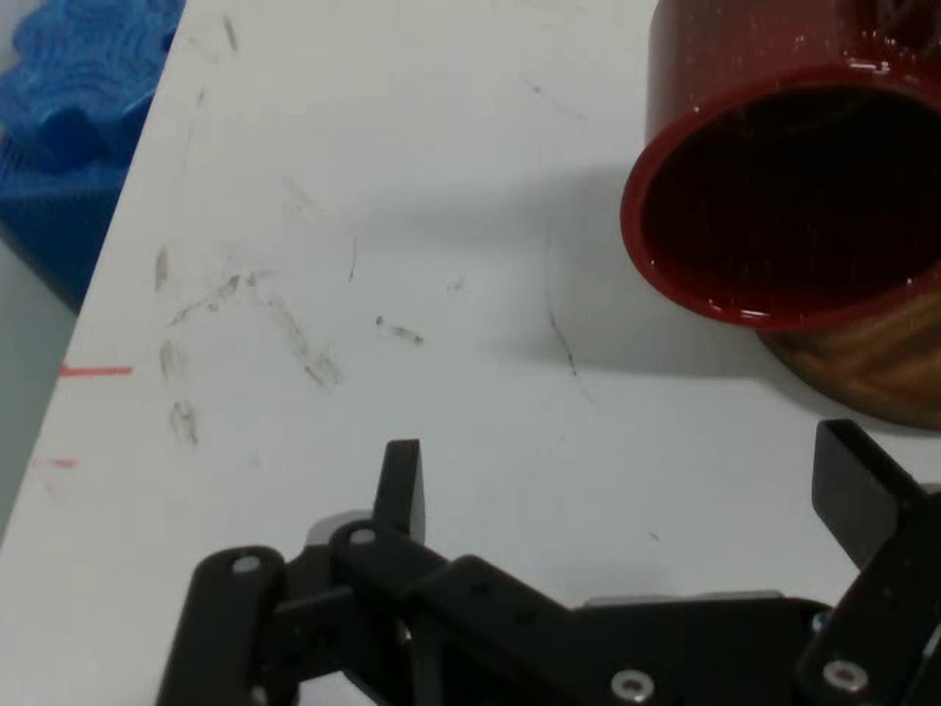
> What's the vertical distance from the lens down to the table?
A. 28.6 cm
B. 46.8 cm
A
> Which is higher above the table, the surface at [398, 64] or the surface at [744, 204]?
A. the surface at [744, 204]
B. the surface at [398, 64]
A
